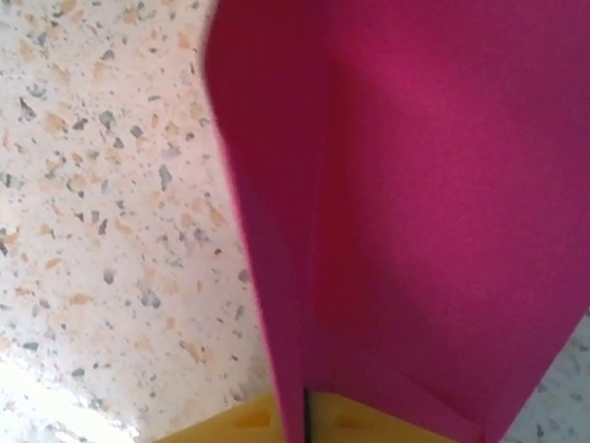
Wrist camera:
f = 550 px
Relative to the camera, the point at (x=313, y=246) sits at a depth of 9 centimeters.
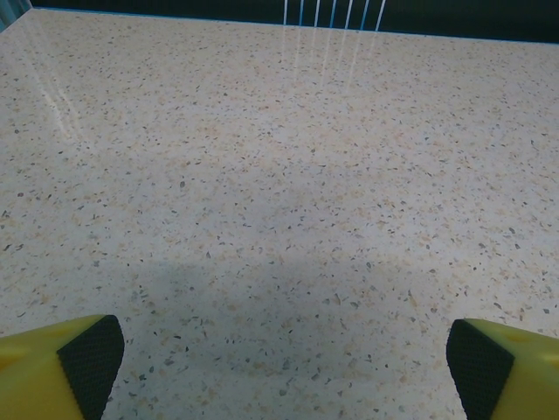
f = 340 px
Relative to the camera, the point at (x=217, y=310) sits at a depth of 17 centimeters.
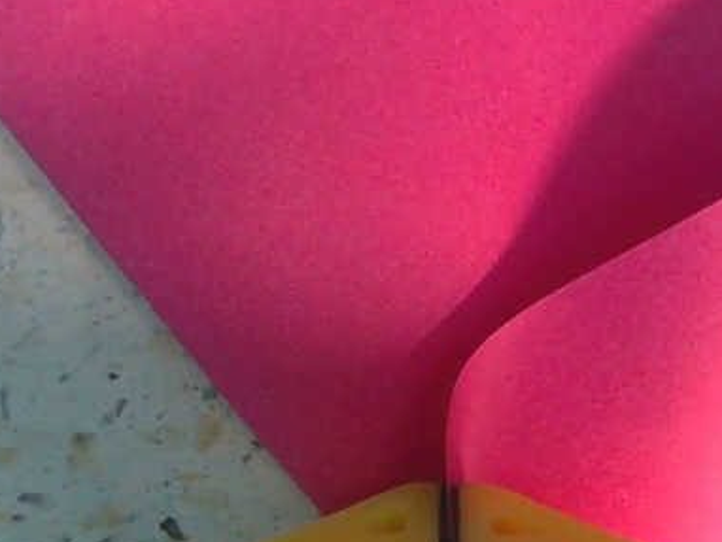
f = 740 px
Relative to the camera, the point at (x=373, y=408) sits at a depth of 9 centimeters.
